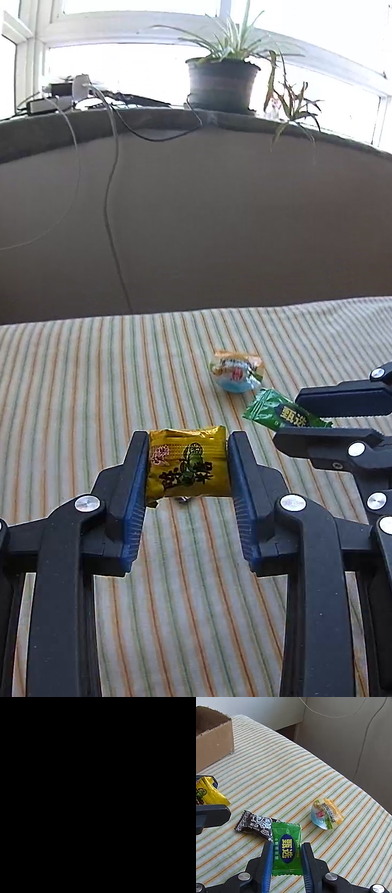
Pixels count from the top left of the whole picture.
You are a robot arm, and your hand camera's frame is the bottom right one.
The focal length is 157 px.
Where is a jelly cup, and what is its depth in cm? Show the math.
Location: (326, 817)
Endpoints: (313, 801), (336, 827)
Span in the image = √((336 - 313)² + (827 - 801)²) = 35 px
Real span ≈ 4.1 cm
Depth = focal length × real span / span in the image = 157 × 4.1 / 35 = 18.4 cm
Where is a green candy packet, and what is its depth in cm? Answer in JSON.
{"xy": [286, 850], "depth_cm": 11.7}
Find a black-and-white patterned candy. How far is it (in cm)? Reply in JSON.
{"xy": [256, 825], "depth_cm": 16.8}
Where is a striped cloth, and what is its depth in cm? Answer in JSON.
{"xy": [374, 862], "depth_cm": 16.1}
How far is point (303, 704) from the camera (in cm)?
54.9
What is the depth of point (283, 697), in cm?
45.7
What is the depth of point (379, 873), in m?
0.153
